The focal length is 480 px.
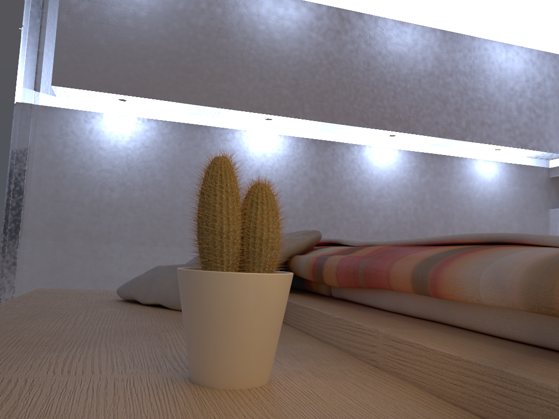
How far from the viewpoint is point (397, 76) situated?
3.49 meters

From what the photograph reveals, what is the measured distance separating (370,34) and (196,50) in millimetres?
1266

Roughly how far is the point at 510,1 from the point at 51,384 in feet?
13.0

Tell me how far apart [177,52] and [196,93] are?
0.92 feet

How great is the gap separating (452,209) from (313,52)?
1641 mm

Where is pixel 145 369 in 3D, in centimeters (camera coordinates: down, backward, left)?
(20, -62, 17)

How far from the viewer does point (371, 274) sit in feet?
2.95

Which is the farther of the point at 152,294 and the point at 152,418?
the point at 152,294

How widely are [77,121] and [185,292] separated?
9.21ft

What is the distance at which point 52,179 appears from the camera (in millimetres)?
2965

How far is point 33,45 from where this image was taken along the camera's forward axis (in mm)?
2985

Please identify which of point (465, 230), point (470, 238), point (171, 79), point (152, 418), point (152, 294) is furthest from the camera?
point (465, 230)

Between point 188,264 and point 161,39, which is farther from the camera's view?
point 161,39

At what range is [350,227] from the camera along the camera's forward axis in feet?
11.6

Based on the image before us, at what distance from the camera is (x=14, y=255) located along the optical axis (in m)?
2.86

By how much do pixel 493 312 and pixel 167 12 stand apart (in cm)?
292

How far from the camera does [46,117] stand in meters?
2.98

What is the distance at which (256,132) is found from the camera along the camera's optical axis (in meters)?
3.38

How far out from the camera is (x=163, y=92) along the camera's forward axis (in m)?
2.99

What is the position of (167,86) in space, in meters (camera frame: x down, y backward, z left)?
(-0.76, -3.00, 0.69)

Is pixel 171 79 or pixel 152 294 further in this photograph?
pixel 171 79

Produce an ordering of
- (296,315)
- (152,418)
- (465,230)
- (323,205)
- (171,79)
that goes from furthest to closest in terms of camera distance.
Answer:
(465,230), (323,205), (171,79), (296,315), (152,418)

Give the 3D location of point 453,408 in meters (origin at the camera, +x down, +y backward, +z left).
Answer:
(0.21, -0.51, -0.18)
